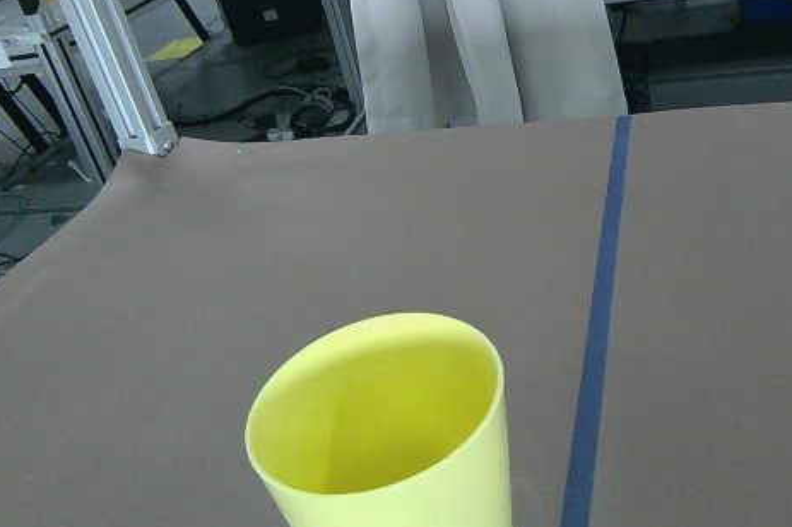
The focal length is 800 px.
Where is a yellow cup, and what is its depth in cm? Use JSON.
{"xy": [375, 433], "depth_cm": 27.1}
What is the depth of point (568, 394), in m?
0.341
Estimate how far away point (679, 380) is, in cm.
33.6
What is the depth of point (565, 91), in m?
1.146
